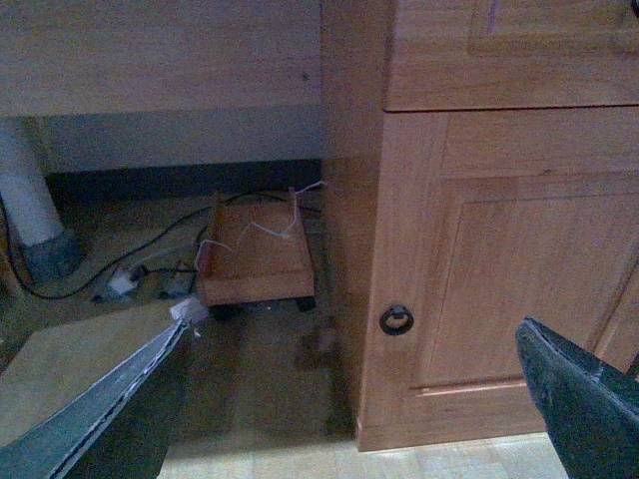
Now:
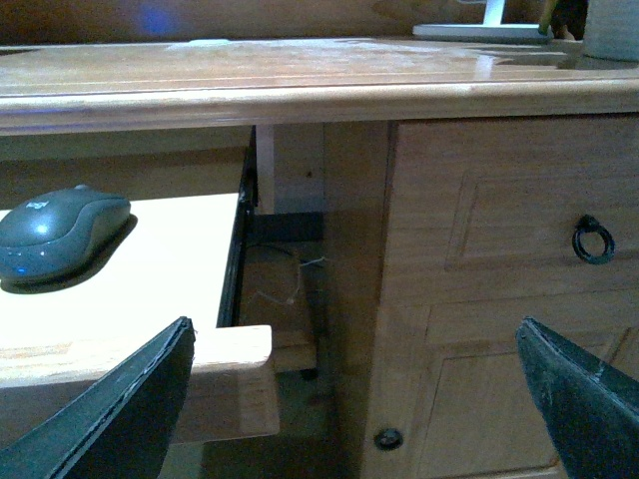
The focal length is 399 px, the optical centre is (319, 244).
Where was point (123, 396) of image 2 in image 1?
on the gripper
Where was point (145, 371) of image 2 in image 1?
on the gripper
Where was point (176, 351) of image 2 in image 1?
on the gripper
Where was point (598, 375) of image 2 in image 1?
on the gripper
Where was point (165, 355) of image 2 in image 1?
on the gripper
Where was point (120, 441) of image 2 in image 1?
on the gripper
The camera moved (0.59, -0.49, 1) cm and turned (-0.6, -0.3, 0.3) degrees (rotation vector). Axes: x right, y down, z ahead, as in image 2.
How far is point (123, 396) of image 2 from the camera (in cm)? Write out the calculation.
Match in image 1: it moves with the camera, so can't triangulate
Depth by eye ≈ 7.2 cm
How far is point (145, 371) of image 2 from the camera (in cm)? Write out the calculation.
Match in image 1: it moves with the camera, so can't triangulate
Depth by eye ≈ 7.8 cm
